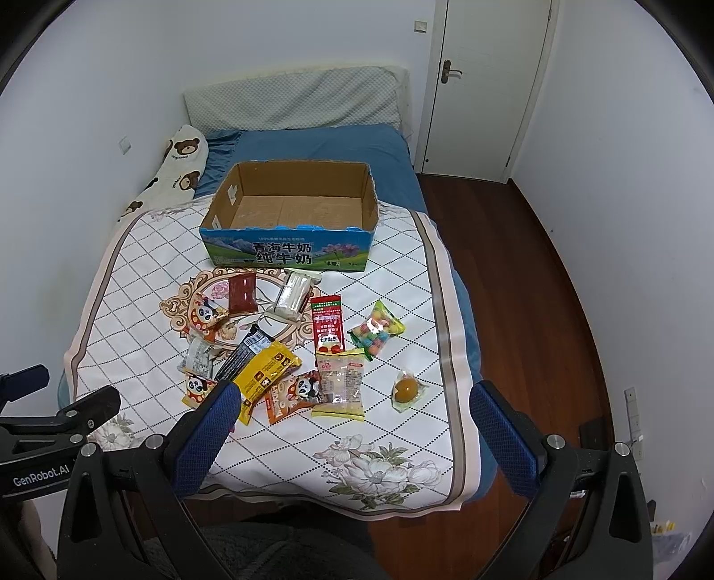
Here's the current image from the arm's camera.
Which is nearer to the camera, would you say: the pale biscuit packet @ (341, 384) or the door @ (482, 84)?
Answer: Pretty sure it's the pale biscuit packet.
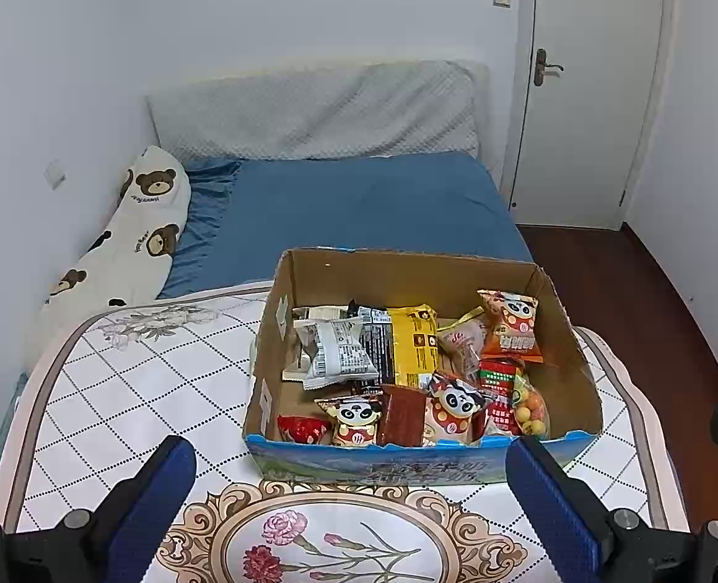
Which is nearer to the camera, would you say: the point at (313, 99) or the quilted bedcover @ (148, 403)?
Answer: Pretty sure it's the quilted bedcover @ (148, 403).
